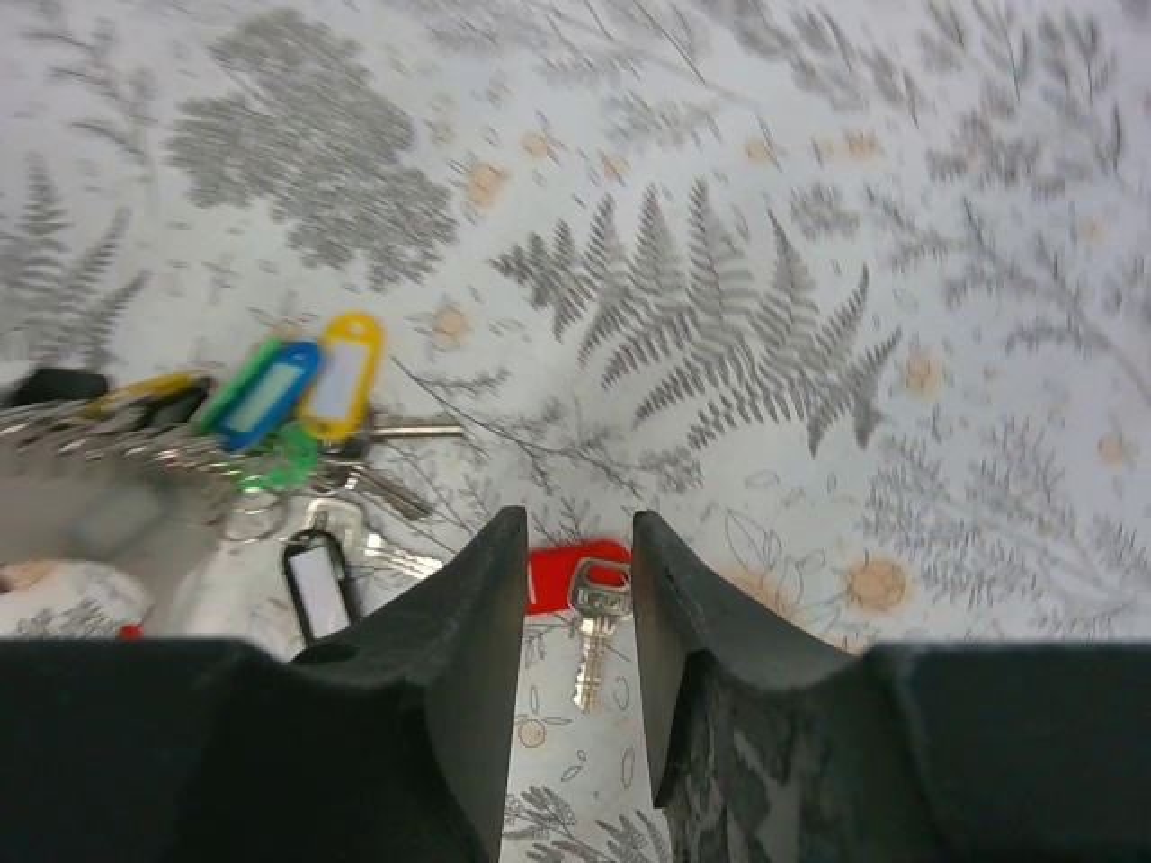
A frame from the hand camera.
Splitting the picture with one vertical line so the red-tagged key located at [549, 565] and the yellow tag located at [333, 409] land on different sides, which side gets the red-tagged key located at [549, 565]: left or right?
right
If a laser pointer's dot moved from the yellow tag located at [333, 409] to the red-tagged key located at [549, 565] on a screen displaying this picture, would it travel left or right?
right
